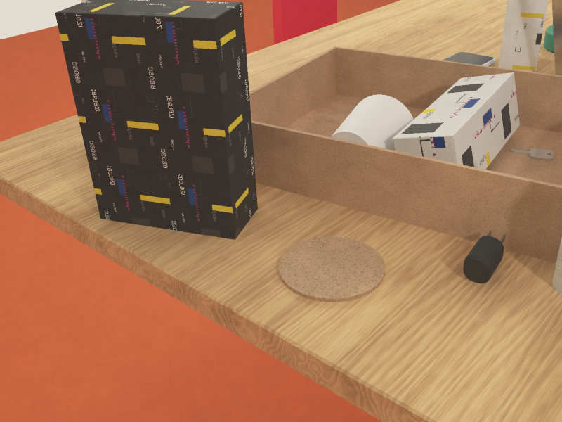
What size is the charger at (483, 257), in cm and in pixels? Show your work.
Actual size ≈ 4.5 cm
Endpoints: (470, 280), (496, 238)
Size in the image = √((496 - 470)² + (280 - 238)²) = 49 px
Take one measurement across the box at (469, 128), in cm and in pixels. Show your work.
Actual size ≈ 9.8 cm
Endpoints: (440, 95), (494, 157)
Size in the image = √((494 - 440)² + (157 - 95)²) = 82 px
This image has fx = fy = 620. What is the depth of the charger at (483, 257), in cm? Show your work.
Distance = focal length · actual size / size in the image = 620 · 4.5 / 49 = 56.9 cm
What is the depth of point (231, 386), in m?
1.537
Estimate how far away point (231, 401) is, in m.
1.496
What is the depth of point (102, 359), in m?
1.639
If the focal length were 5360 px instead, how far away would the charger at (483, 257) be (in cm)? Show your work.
Distance = focal length · actual size / size in the image = 5360 · 4.5 / 49 = 492.2 cm
